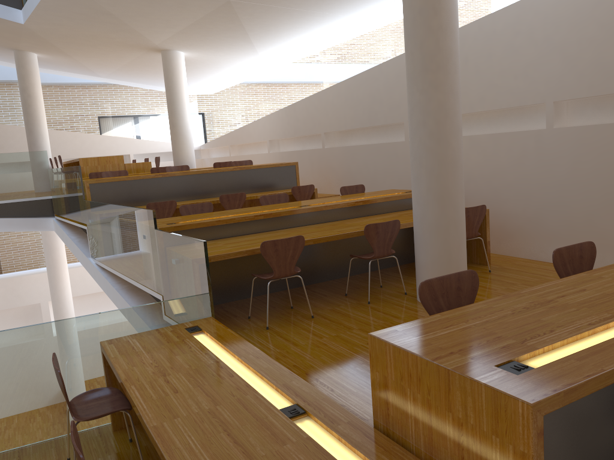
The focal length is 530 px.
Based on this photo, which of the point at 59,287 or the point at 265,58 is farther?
the point at 59,287

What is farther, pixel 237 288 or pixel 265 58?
pixel 265 58

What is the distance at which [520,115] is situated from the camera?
19.3 ft

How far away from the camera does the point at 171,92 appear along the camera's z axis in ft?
33.5

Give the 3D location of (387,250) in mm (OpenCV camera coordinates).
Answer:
(711, 182, 4685)

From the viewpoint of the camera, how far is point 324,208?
5462 millimetres

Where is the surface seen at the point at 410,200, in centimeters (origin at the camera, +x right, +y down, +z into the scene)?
(117, -34, 603)

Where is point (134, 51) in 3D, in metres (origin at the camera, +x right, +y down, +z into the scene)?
(-3.37, -3.48, 10.36)

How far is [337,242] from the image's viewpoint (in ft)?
18.2

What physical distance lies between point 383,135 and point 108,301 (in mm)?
9727

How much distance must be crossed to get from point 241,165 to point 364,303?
506 cm

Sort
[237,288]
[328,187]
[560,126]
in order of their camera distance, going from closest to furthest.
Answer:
[237,288] < [560,126] < [328,187]

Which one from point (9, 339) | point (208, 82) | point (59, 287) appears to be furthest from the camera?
point (208, 82)

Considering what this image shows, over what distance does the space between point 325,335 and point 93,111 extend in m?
11.9

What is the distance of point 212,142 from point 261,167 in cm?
618

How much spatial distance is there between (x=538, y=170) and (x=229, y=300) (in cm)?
342

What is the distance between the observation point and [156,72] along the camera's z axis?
40.3ft

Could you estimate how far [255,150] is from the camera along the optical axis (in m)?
12.2

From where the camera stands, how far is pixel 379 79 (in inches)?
298

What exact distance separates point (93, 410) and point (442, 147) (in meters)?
3.06

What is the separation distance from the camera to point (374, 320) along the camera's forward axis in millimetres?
4154

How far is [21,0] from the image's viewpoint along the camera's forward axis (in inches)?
349

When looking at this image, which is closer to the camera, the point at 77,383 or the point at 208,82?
the point at 77,383
